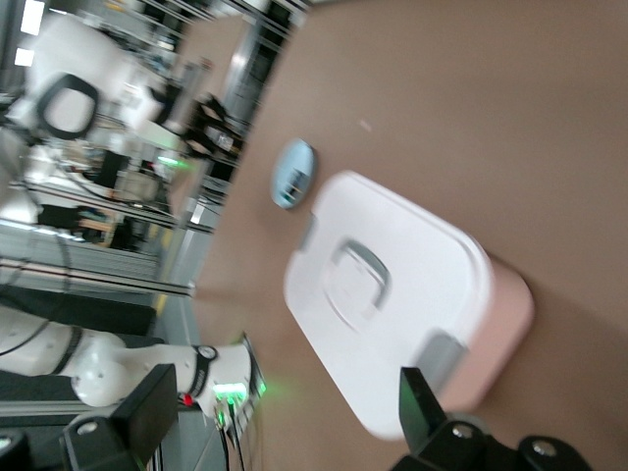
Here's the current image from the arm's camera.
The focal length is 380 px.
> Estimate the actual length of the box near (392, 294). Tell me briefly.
Maybe 33.5 centimeters.
